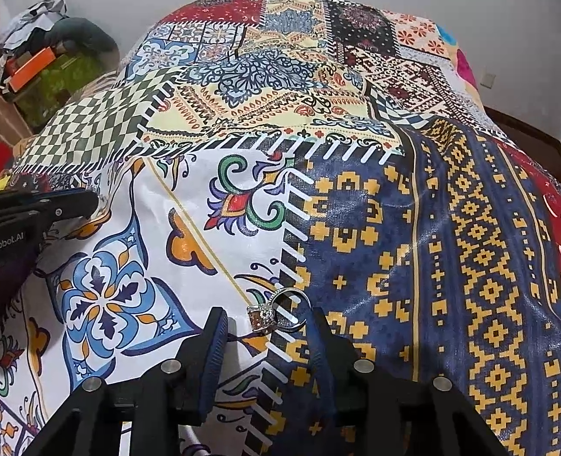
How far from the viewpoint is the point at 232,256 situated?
13.4cm

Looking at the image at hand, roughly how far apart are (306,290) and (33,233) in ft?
0.494

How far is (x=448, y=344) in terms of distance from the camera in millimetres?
86

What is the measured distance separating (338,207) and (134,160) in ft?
0.428

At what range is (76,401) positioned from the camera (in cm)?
4.7

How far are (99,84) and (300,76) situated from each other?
94.1 cm

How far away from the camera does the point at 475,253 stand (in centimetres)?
10.1

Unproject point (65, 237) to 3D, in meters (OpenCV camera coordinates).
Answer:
(-0.159, 0.003, 0.152)

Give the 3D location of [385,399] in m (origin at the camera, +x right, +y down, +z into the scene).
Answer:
(0.030, 0.046, 0.059)

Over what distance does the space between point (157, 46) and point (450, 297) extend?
0.579 meters

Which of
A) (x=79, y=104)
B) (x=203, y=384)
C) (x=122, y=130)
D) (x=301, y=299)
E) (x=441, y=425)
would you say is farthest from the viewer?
(x=79, y=104)

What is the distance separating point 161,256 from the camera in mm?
136

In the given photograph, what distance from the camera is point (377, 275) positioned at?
12.7cm

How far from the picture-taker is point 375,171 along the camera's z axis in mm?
135

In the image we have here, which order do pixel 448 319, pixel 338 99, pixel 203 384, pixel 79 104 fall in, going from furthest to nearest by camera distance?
pixel 79 104
pixel 338 99
pixel 448 319
pixel 203 384

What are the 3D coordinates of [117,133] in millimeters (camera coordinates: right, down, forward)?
(-129, -80, 178)

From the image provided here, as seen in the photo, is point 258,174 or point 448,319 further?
point 258,174

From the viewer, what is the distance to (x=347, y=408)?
6.0 cm

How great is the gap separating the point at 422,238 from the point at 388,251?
2.1 centimetres

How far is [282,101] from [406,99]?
0.288 meters

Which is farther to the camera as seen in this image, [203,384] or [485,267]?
[485,267]

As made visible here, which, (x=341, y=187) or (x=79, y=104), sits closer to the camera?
(x=341, y=187)

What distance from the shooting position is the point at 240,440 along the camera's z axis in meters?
0.087
